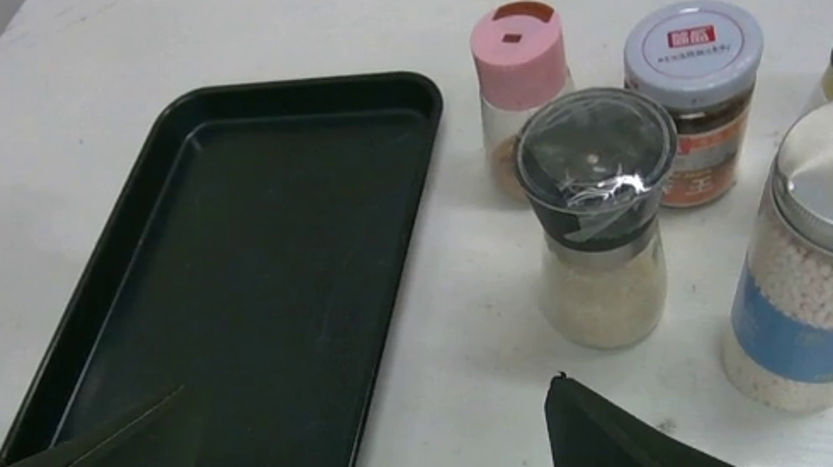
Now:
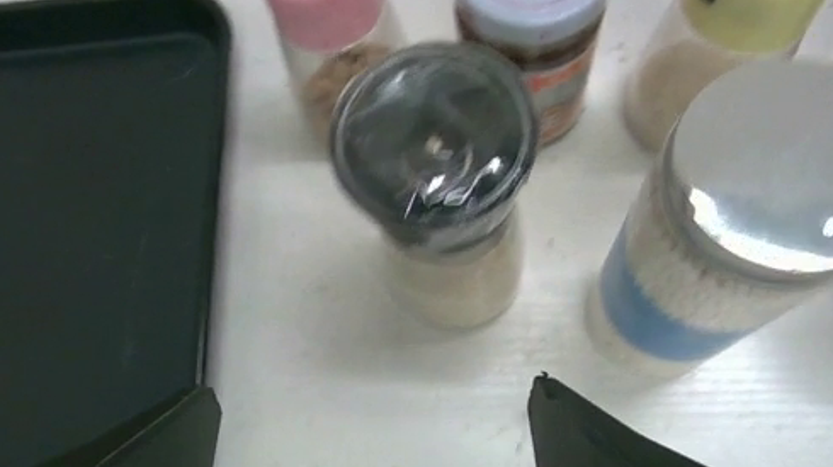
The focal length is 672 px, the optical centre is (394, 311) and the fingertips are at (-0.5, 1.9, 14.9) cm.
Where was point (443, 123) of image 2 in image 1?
[600, 139]
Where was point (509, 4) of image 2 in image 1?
[668, 75]
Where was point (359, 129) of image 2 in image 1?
[537, 140]
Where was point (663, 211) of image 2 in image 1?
[776, 210]
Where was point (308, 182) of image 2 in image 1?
[489, 225]
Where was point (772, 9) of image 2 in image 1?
out of view
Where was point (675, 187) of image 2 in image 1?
[779, 178]
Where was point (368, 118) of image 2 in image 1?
[544, 133]
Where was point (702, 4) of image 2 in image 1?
out of view
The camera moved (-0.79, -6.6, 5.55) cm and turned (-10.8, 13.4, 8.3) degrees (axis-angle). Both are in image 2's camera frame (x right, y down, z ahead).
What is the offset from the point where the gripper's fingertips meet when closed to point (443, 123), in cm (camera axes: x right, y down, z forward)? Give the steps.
In image 1: (600, 139)
Lens distortion: small
With the camera's turn undone = (600, 139) rotated by (10.8, -13.4, -8.3) degrees = (409, -13)
Disparity in y = -13 - 123 = -136 px
Pixels from centre = -13 - 311 = -324 px
Depth = (focal length * move down - pixels from centre * move ahead) / disparity = (672 * (-6.6) - (-324) * 5.55) / (-136) = (-4435.2 - (-1798.2)) / (-136) = -2637 / (-136) = 19.4 cm
Right of the camera = (x - centre x) * depth / focal length = (443 - 394) * 19.4 / 672 = 1.4 cm
Down from the camera = (y - centre y) * depth / focal length = (123 - 311) * 19.4 / 672 = -5.4 cm
Offset = (right, down, depth) - fingertips = (1.4, -5.4, 19.4) - (-0.5, 1.9, 14.9) = (1.9, -7.3, 4.5) cm
Between the fingers? no
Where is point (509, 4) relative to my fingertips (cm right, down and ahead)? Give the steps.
In image 1: (668, 75)
Lens distortion: small
With the camera's turn undone = (668, 75) rotated by (10.8, -13.4, -8.3) degrees = (468, -87)
Disparity in y = -87 - 4 = -91 px
Pixels from centre = -87 - 311 = -398 px
Depth = (focal length * move down - pixels from centre * move ahead) / disparity = (672 * (-6.6) - (-398) * 5.55) / (-91) = (-4435.2 - (-2208.9)) / (-91) = -2226.3 / (-91) = 24.5 cm
Right of the camera = (x - centre x) * depth / focal length = (509 - 394) * 24.5 / 672 = 4.2 cm
Down from the camera = (y - centre y) * depth / focal length = (4 - 311) * 24.5 / 672 = -11.2 cm
Offset = (right, down, depth) - fingertips = (4.2, -11.2, 24.5) - (-0.5, 1.9, 14.9) = (4.7, -13.1, 9.6) cm
Between the fingers? no
